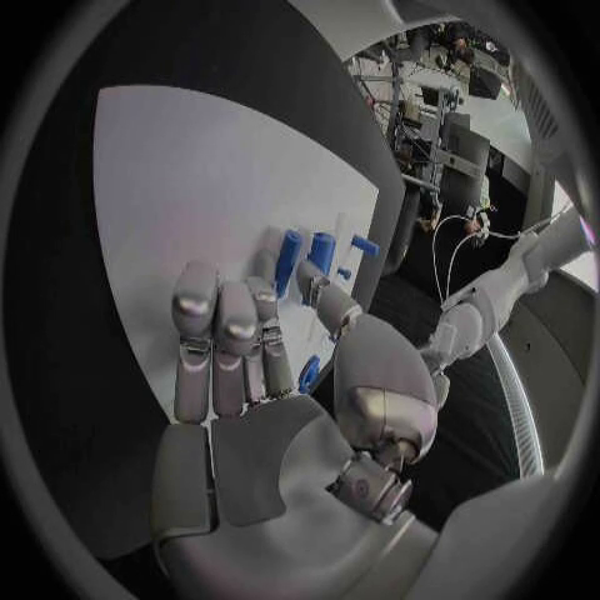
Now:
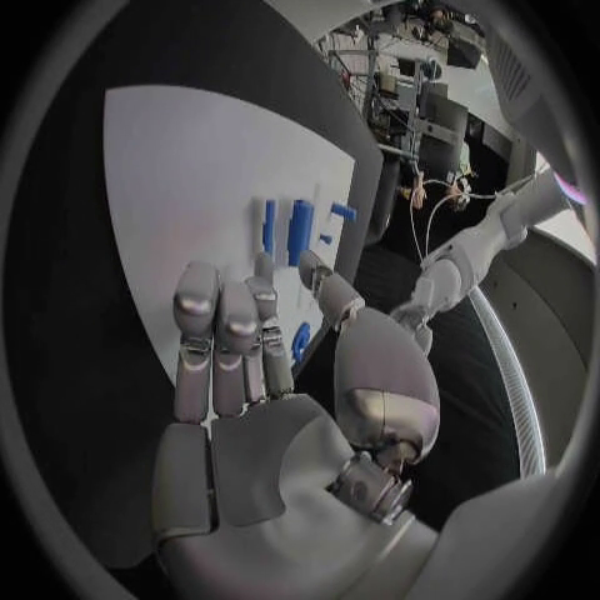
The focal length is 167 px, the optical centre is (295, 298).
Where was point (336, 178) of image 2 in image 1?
[359, 208]
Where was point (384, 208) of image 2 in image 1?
[402, 237]
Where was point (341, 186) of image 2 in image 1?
[363, 217]
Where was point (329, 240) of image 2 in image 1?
[347, 275]
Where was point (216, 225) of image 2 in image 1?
[220, 254]
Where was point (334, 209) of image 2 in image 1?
[354, 241]
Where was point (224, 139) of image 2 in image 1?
[233, 156]
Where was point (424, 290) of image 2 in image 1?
[445, 336]
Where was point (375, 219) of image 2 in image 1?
[393, 249]
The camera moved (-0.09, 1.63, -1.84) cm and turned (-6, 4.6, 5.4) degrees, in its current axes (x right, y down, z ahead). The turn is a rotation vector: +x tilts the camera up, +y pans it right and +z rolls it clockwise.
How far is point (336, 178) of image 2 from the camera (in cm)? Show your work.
Match in image 1: (359, 208)
Lens distortion: too large to triangulate
Depth by eye ≈ 25.4 cm
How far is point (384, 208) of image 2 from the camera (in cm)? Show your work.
Match in image 1: (402, 237)
Lens distortion: too large to triangulate
Depth by eye ≈ 127.8 cm
